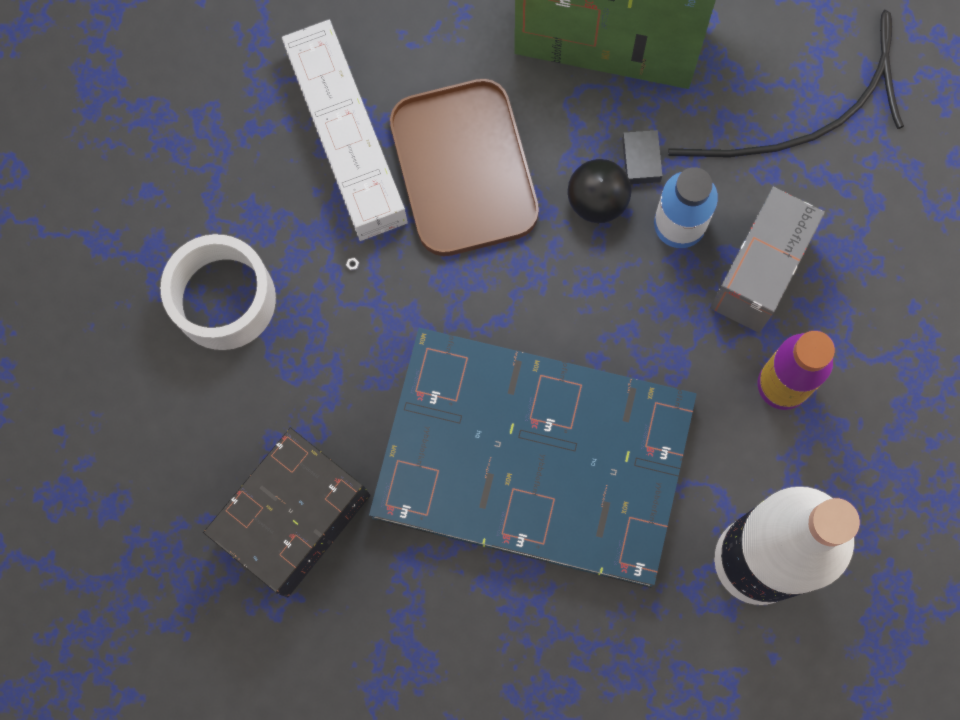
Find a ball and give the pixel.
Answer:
(599,191)

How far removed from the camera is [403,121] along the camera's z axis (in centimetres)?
133.0

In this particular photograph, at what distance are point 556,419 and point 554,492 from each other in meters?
0.06

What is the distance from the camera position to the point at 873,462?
125.5 centimetres

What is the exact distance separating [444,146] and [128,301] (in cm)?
31.9

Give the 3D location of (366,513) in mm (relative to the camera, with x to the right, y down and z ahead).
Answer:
(-99, 133, 1254)

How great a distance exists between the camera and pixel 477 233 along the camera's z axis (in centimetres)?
130.5

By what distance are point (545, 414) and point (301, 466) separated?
21.4cm

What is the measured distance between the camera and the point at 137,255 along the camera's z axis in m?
1.31

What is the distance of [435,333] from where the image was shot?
4.137 feet

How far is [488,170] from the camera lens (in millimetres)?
1318

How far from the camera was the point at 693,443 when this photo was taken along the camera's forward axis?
1262mm

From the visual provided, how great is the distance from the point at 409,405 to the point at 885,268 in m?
0.44

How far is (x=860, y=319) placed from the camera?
50.53 inches

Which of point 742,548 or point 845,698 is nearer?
point 742,548

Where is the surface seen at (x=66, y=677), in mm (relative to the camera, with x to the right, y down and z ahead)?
(-352, 270, 1229)

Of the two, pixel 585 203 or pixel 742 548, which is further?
pixel 585 203

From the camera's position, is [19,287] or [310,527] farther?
[19,287]
